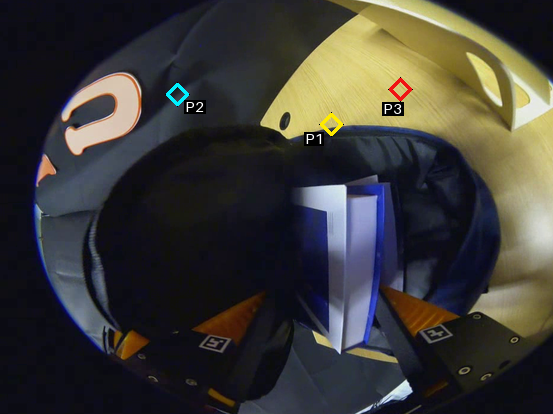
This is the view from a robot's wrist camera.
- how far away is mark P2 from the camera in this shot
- Somewhere near 13.0 inches.
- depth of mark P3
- Around 6.8 inches.
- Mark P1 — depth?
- The depth is 12.0 inches.
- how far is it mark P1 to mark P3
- About 5.9 inches.
